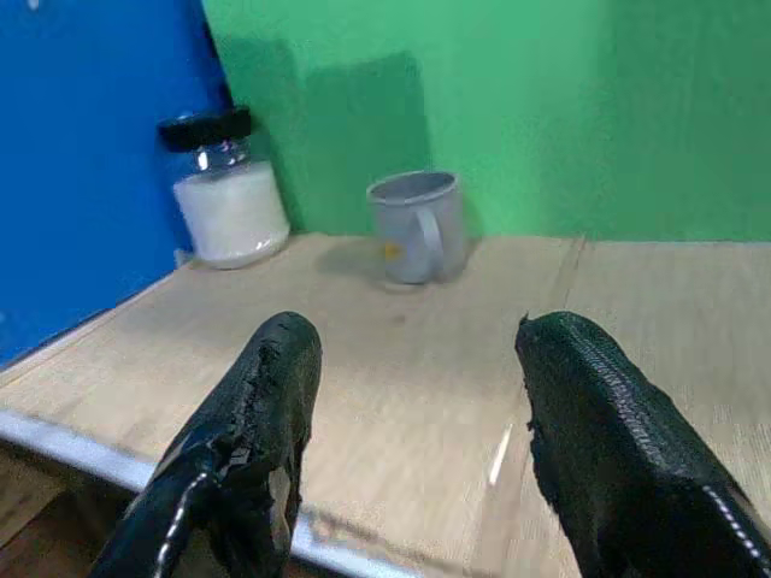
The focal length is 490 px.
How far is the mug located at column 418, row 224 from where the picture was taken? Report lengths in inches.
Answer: 16.1in
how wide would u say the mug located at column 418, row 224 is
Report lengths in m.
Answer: 0.078m
